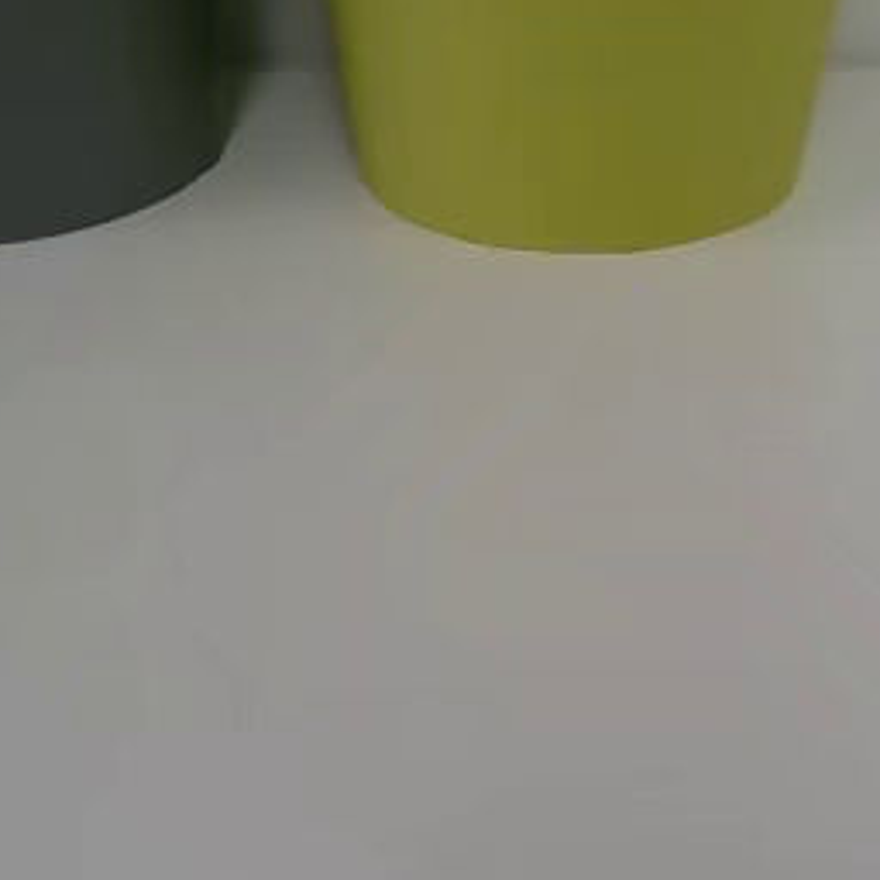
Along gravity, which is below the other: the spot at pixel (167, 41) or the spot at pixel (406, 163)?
The spot at pixel (406, 163) is lower.
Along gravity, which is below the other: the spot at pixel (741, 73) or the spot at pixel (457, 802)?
It's the spot at pixel (457, 802).
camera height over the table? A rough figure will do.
The camera is at 0.19 m.
